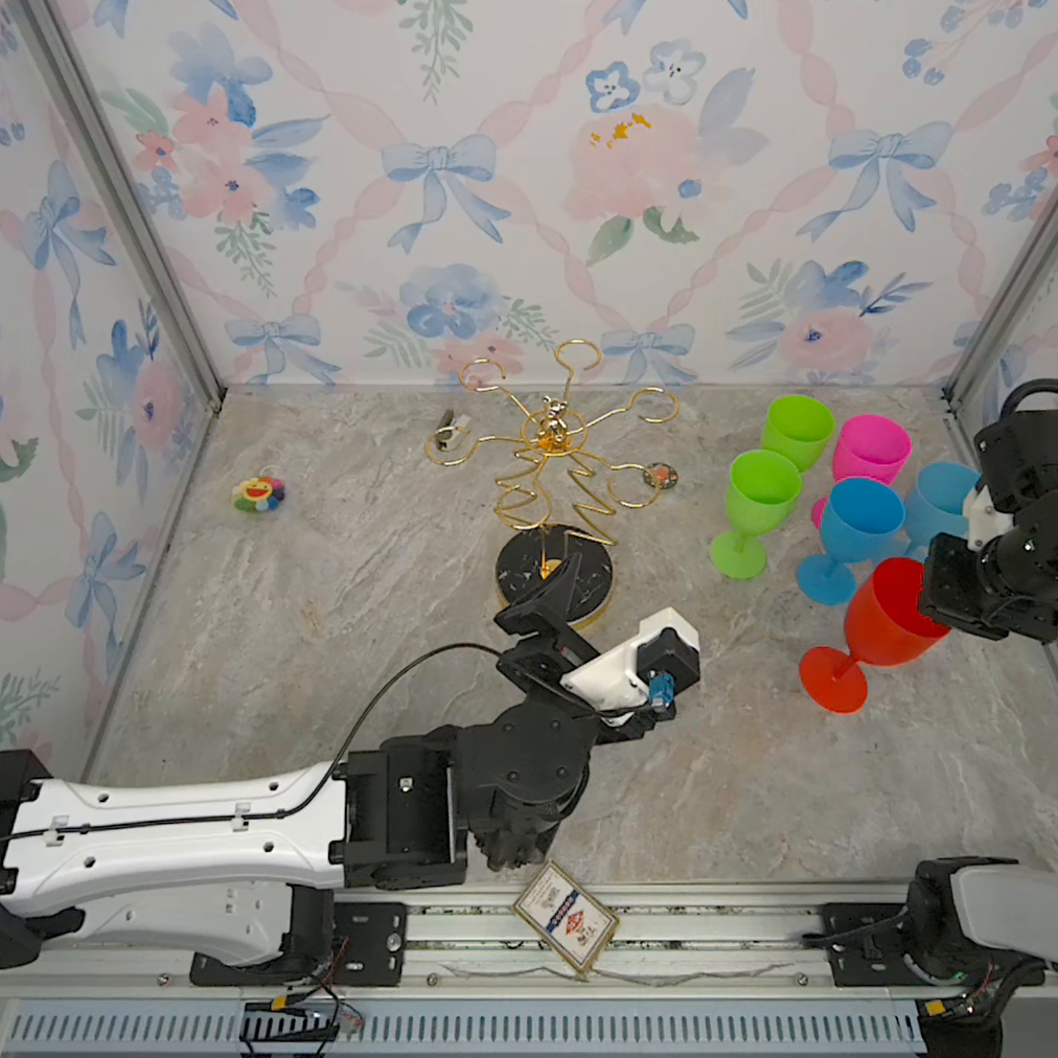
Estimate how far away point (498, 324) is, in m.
1.180
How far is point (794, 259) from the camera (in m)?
1.099
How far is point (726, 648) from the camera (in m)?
0.961
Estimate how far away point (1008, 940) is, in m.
0.595
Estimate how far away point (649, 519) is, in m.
1.085
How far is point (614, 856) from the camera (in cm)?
81.2
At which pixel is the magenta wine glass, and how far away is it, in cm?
(867, 444), 100.2 cm
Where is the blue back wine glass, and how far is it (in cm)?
(864, 522), 88.6 cm
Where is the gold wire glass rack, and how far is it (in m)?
(569, 506), 0.869 m
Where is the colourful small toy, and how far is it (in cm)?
(262, 492), 108.6 cm
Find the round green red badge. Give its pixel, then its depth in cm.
(663, 478), 112.2 cm
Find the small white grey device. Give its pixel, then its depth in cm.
(451, 422), 116.7 cm
